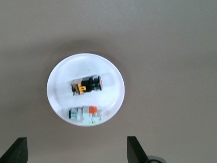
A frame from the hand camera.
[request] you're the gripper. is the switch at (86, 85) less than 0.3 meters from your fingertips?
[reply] Yes.
